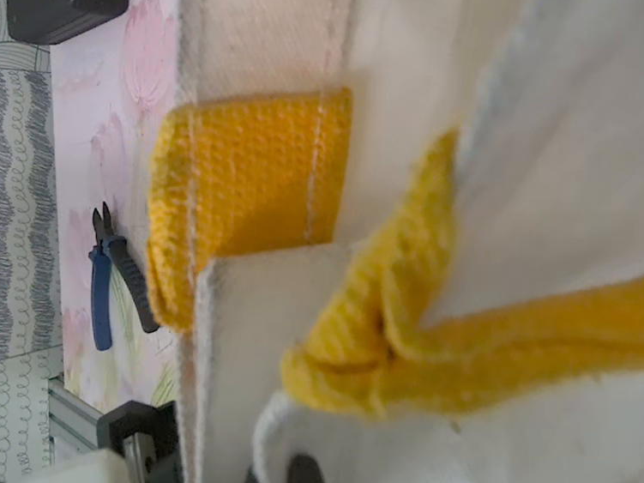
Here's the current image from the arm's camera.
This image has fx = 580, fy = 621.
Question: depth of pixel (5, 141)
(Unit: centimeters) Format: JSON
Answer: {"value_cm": 70.8}

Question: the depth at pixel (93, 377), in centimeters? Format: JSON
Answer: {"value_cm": 68.7}

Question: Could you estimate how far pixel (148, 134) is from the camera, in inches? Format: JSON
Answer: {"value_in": 21.9}

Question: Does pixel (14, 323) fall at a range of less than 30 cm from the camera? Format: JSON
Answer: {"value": false}

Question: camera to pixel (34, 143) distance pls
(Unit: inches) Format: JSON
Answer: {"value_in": 29.0}

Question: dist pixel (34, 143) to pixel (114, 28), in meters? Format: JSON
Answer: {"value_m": 0.241}

